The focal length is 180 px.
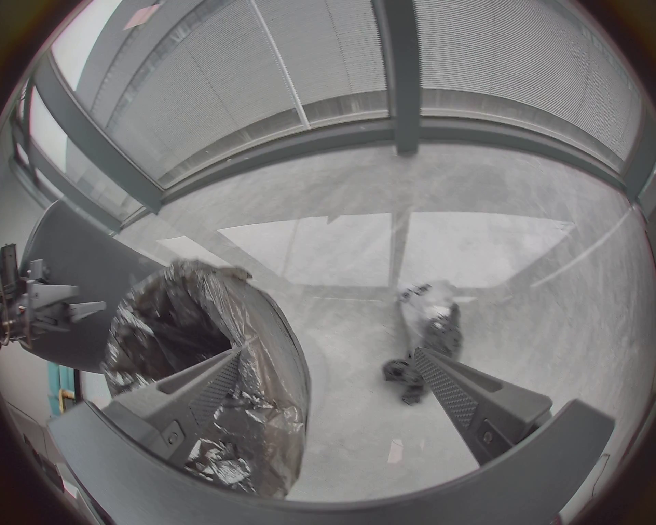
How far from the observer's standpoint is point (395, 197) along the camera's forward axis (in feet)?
1.26

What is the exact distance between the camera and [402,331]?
0.27 m

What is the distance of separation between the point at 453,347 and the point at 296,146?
0.70 metres

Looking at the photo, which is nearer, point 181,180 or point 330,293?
point 330,293

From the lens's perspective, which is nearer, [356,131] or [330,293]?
[330,293]

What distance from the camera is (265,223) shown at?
475mm

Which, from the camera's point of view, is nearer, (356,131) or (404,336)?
(404,336)

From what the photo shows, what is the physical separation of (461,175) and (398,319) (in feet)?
1.30

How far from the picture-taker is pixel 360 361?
0.887ft

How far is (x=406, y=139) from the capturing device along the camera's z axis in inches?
15.96

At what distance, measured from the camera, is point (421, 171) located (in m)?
0.40

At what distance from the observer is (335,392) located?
0.26 metres

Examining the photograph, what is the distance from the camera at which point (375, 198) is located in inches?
15.73

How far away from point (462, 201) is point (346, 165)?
330 millimetres

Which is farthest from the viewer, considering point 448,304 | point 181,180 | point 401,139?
point 181,180

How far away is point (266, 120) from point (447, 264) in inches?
29.36

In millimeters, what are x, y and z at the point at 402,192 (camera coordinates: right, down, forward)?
(180, -167, 385)

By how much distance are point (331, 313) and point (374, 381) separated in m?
0.14

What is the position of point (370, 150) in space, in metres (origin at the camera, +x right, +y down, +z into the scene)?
(0.134, -0.345, 0.481)

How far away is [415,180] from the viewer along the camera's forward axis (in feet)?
1.27

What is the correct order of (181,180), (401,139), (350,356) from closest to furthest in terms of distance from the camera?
(350,356), (401,139), (181,180)

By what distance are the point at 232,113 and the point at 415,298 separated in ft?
2.74

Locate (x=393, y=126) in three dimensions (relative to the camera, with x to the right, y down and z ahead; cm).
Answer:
(20.1, -40.7, 42.9)
